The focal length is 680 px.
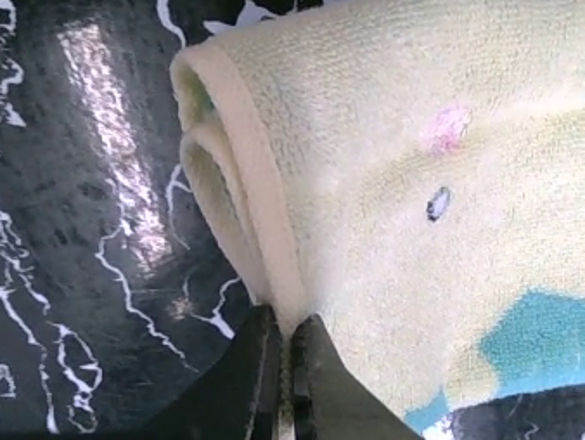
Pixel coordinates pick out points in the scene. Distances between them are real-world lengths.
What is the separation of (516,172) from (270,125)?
79 mm

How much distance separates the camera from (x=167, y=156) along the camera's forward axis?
19.4cm

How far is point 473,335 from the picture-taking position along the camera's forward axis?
193 mm

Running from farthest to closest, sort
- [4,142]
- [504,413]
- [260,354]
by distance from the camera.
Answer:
[504,413] → [4,142] → [260,354]

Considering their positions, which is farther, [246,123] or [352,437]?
[246,123]

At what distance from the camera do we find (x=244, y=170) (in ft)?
0.418

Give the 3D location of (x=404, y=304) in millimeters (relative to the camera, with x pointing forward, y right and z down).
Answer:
(170, 28, 21)

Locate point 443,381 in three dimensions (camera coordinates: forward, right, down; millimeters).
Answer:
(191, 43, 46)

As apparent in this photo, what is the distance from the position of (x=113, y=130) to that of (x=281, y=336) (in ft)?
0.303

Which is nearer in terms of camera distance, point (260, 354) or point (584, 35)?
point (260, 354)

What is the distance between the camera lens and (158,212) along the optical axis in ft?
0.657

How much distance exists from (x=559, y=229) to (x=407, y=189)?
0.059 meters

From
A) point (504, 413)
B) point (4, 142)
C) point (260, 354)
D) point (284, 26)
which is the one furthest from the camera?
point (504, 413)

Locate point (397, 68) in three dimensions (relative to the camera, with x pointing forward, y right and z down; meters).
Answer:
(0.143, 0.022, -0.032)

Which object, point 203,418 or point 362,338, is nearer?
point 203,418

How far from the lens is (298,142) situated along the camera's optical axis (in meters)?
0.132

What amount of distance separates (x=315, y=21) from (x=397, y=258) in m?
0.059

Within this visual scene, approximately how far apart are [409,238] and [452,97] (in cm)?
3.5

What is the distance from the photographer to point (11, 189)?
19.4cm

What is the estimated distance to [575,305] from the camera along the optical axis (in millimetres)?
200

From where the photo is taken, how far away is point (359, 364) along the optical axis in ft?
0.544

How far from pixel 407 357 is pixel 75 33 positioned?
0.122m

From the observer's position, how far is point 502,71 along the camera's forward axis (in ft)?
0.508
